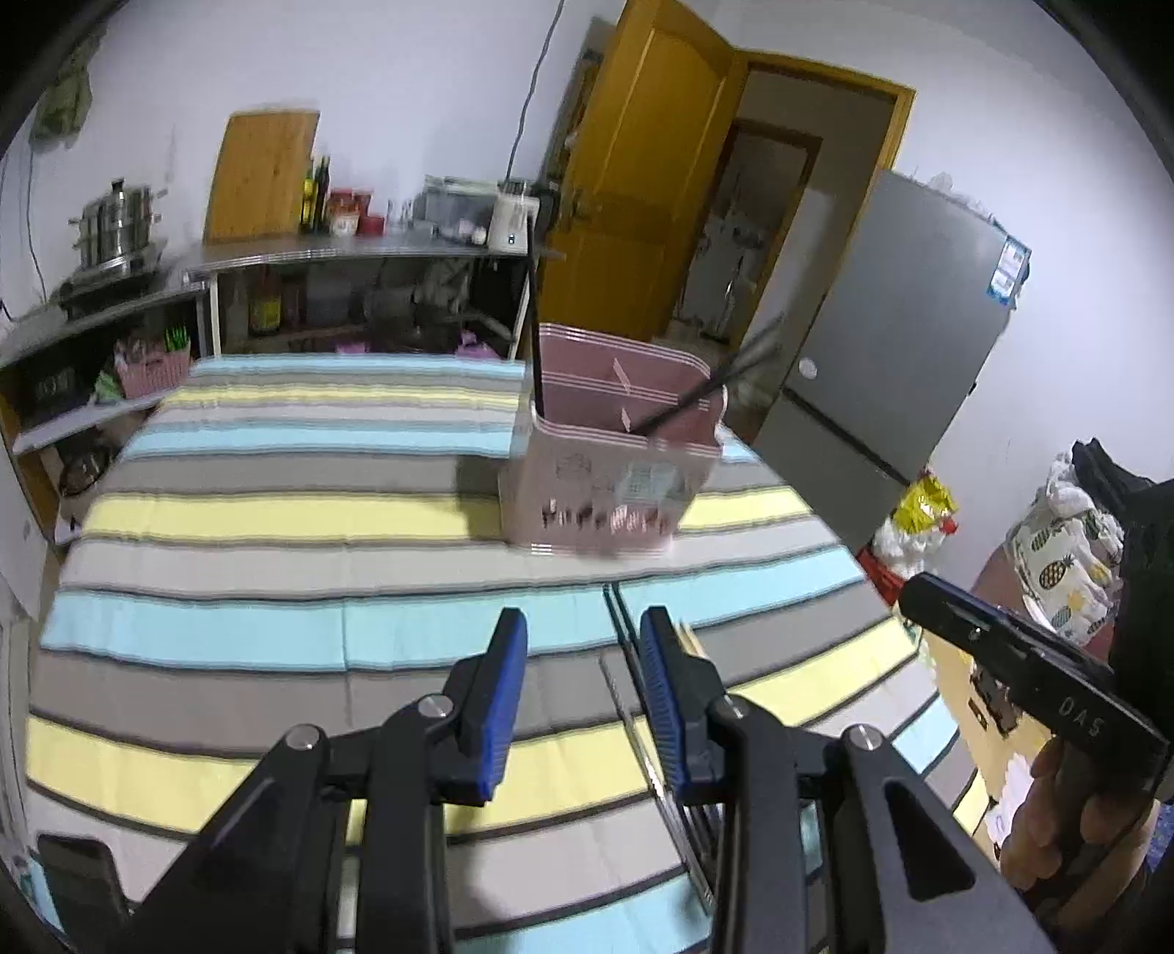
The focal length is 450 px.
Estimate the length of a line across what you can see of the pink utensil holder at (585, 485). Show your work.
Physical size ≈ 17.3 cm
Edge pixels: (590, 551), (638, 343)
Size in the image = sqrt((638 - 590)^2 + (551 - 343)^2) = 213 px
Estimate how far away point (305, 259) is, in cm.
84.7
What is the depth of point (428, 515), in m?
0.335
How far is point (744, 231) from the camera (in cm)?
344.7
